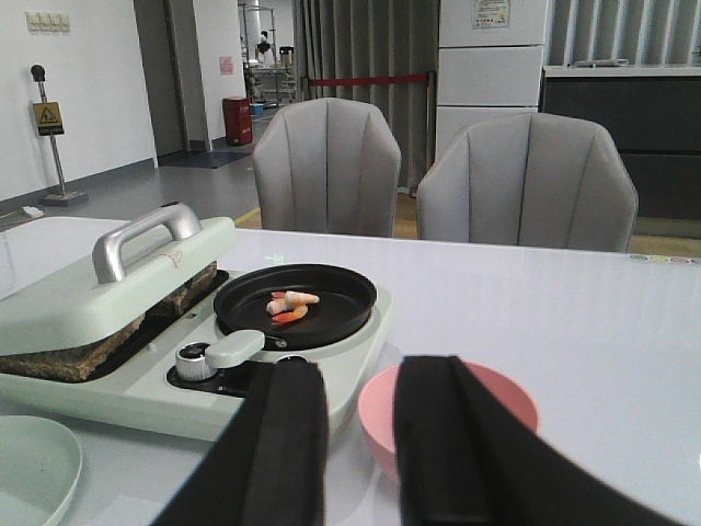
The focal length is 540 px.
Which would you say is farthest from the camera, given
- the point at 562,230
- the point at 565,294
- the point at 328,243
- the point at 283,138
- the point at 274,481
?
the point at 283,138

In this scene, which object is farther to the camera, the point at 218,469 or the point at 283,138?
the point at 283,138

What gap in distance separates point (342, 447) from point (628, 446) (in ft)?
0.768

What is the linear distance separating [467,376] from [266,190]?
1.737 metres

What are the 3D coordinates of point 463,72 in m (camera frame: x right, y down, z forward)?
(0.685, -1.045, 3.193)

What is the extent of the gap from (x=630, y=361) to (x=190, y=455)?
1.462 feet

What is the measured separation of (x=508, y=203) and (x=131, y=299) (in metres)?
1.071

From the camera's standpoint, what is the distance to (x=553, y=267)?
2.650ft

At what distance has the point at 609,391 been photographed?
20.35 inches

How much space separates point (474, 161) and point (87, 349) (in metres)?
1.071

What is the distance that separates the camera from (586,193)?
1231 millimetres

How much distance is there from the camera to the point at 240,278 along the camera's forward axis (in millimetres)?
593

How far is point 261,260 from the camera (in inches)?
34.18

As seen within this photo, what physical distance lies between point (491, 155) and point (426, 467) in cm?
132.9

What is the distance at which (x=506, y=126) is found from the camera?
1336mm

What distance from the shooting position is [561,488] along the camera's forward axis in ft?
0.226

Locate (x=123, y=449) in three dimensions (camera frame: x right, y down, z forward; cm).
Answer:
(-18.7, 16.6, 45.3)

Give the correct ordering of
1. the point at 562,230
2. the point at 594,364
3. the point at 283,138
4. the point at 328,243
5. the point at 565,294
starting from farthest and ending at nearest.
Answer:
the point at 283,138 → the point at 562,230 → the point at 328,243 → the point at 565,294 → the point at 594,364

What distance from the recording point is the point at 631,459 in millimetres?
431

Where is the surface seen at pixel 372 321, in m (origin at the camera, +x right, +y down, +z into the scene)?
(0.025, 0.070, 0.530)

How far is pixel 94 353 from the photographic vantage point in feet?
1.534

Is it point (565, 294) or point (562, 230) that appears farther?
point (562, 230)
